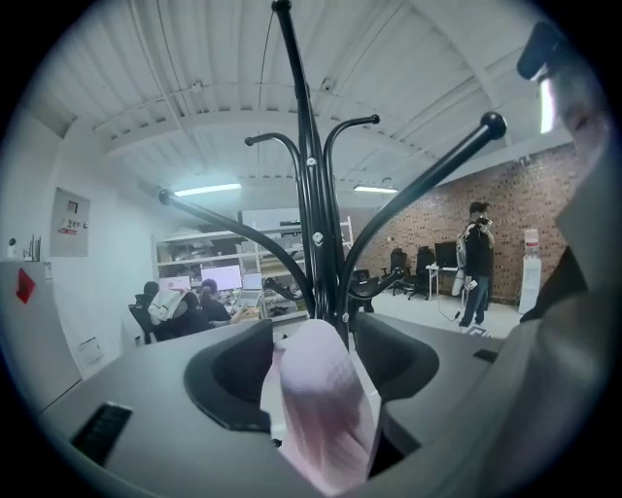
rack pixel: 316,225
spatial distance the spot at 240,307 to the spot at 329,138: 1.9 m
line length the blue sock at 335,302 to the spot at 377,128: blue sock not visible
